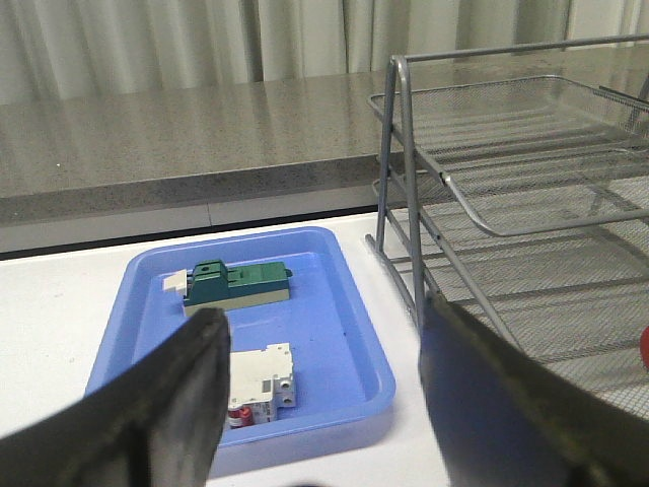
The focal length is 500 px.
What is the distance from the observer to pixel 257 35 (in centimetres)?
134.2

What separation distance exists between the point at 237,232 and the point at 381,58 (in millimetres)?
847

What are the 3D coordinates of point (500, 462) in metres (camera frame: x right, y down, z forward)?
(0.027, 0.038, 0.079)

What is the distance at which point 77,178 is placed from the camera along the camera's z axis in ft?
2.36

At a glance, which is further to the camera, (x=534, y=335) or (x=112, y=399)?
(x=534, y=335)

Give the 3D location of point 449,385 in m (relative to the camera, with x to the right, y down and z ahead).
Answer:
(0.025, 0.032, 0.099)

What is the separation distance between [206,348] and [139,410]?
0.081 ft

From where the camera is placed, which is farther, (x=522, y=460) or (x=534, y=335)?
(x=534, y=335)

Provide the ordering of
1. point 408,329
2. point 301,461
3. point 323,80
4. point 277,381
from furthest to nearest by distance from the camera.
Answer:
point 323,80 > point 408,329 > point 277,381 > point 301,461

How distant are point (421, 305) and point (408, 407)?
0.314 feet

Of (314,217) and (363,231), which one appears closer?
(363,231)

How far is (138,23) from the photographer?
1277 mm

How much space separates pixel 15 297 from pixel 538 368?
696 mm

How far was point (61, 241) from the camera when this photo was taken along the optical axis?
725 mm

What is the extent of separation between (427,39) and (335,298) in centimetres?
108.5

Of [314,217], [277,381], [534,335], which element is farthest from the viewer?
[314,217]

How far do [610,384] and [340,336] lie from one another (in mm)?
245

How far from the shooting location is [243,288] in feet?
1.84

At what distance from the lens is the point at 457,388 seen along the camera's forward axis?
95 millimetres

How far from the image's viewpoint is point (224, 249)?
0.66m

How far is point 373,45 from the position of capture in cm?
137.4

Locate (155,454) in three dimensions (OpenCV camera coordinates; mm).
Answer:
(-25, 34, 74)

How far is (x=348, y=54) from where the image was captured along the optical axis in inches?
54.40
